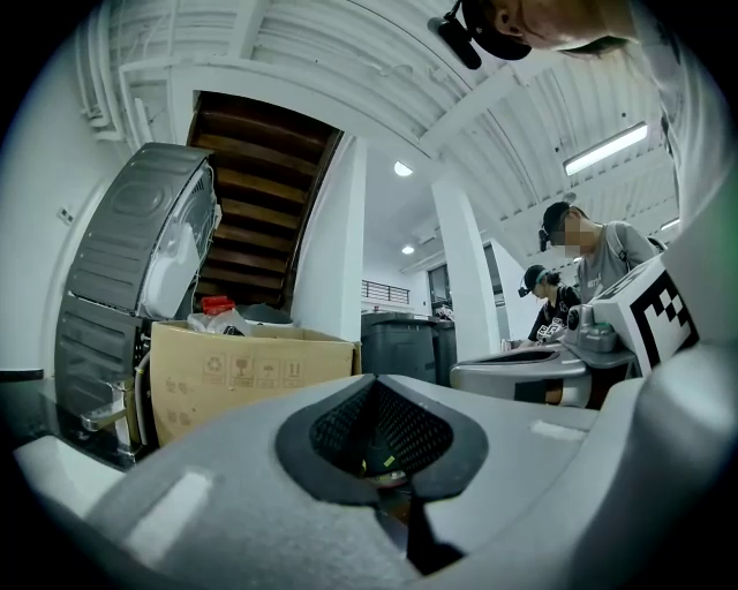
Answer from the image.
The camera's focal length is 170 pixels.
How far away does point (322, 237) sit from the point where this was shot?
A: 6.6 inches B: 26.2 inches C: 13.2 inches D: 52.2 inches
D
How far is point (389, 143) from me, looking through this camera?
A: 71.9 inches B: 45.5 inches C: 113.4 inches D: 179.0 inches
B
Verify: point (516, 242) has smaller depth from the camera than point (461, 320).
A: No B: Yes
A
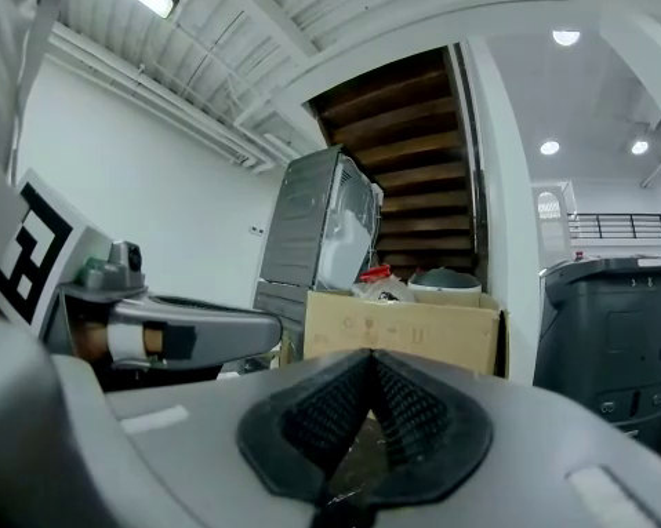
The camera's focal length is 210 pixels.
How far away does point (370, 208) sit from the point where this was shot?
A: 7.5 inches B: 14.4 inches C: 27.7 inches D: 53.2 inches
D
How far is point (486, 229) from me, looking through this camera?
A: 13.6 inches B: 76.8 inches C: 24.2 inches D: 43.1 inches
B
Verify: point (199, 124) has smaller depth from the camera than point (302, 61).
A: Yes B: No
B
